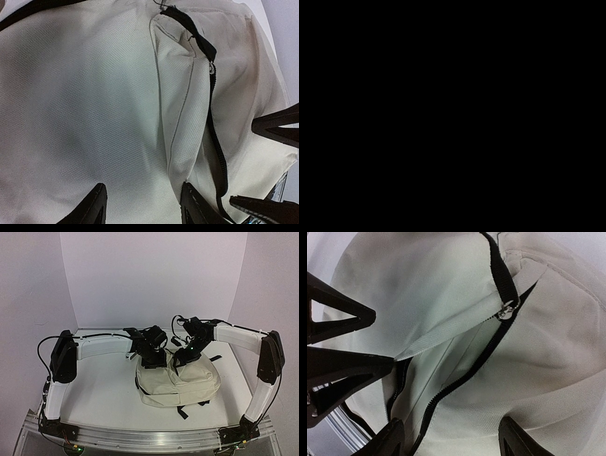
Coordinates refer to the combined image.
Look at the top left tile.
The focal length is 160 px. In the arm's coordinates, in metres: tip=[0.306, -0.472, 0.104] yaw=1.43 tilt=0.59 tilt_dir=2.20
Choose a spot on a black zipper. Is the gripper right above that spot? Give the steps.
Black zipper: at (216, 140)
Spot straight below the gripper: (136, 179)
Offset right in the image ≈ 0.065 m
Offset up in the image ≈ 0.024 m
Image right, in the arm's axes = (cos(yaw), sin(yaw)) = (cos(1.43), sin(1.43)) = (0.140, 0.990)
Image up, in the arm's axes = (-sin(yaw), cos(yaw)) = (-0.990, 0.140)
Move = offset right · image right + offset up · image up = 0.065 · (0.140, 0.990) + 0.024 · (-0.990, 0.140) = (-0.015, 0.068) m
Target = tip + move = (0.306, -0.472) + (-0.015, 0.068) = (0.291, -0.404) m
Length of the move = √((-0.015)² + 0.068²) = 0.070 m
Lined up (within 0.02 m)? 0.070 ≥ 0.02, so no
